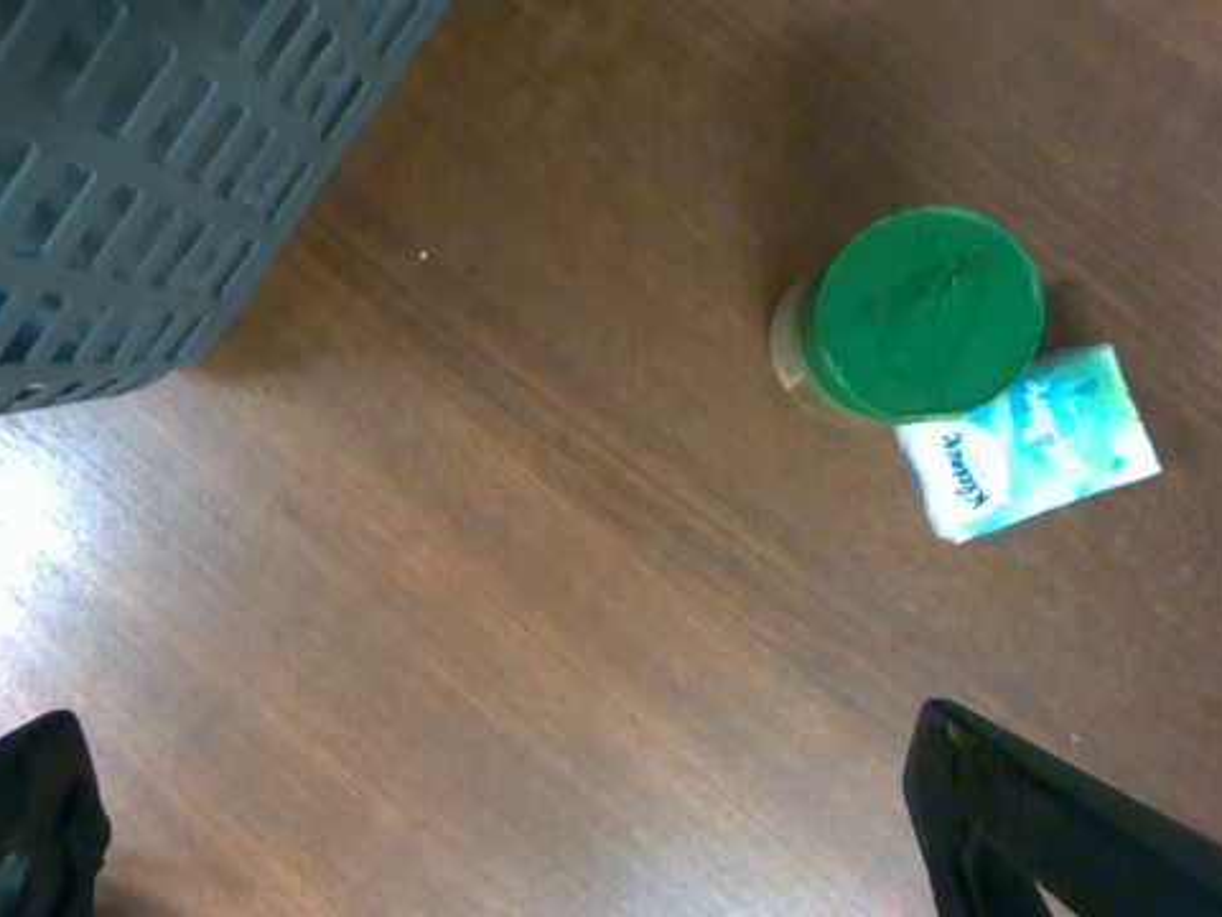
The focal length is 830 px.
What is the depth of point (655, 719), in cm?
35.4
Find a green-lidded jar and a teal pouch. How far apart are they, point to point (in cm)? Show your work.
Green-lidded jar: pixel (907, 329), depth ≈ 25.2 cm
Teal pouch: pixel (1050, 447), depth ≈ 29.8 cm
Gap across the image ≈ 8.2 cm
Depth gap = 29.8 − 25.2 = 4.6 cm
Total distance = √(gap across the image² + depth gap²) = √(8.2² + 4.6²) = 9.4 cm
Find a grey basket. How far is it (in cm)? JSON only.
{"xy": [8, 177], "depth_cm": 18.5}
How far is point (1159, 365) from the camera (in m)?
0.319
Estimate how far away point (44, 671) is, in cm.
39.7
